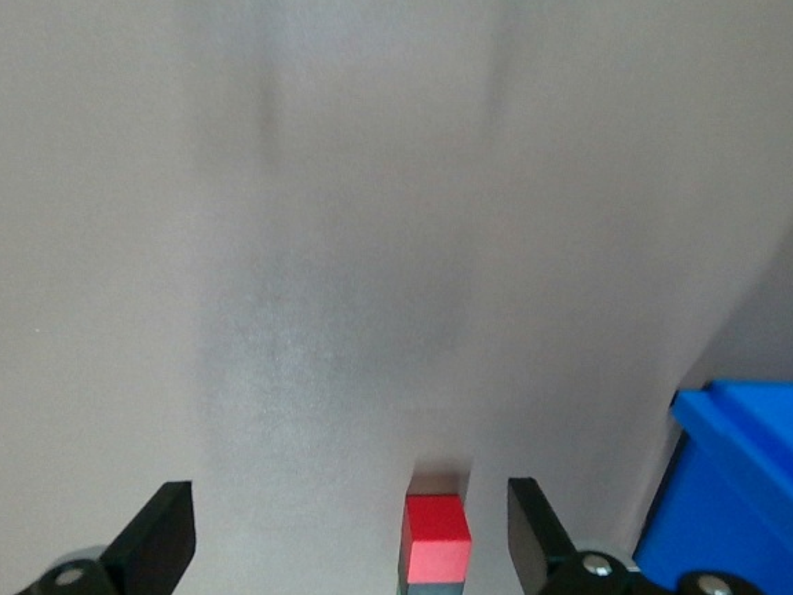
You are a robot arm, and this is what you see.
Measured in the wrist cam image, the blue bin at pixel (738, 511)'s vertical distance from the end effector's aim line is 6.7 centimeters down.
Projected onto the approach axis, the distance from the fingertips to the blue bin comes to 10.5 centimeters.
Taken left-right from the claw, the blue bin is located 19.7 centimeters to the right.
